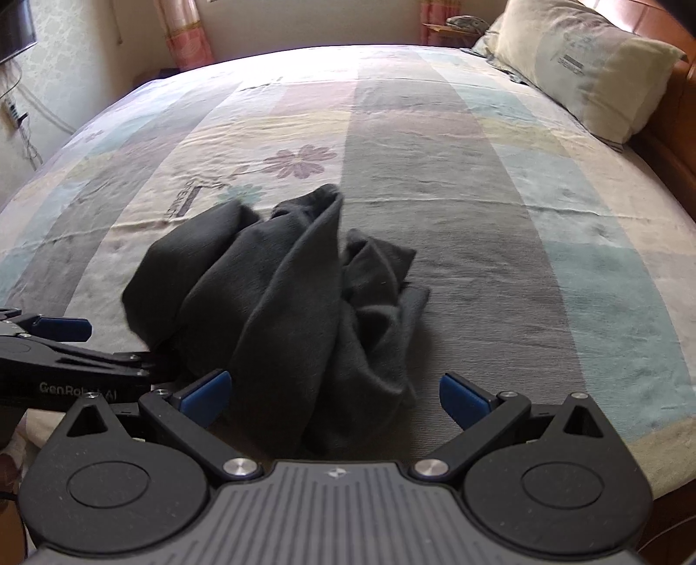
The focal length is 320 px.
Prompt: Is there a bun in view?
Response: No.

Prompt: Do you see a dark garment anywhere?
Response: Yes.

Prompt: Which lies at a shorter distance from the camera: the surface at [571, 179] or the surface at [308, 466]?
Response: surface at [308, 466]

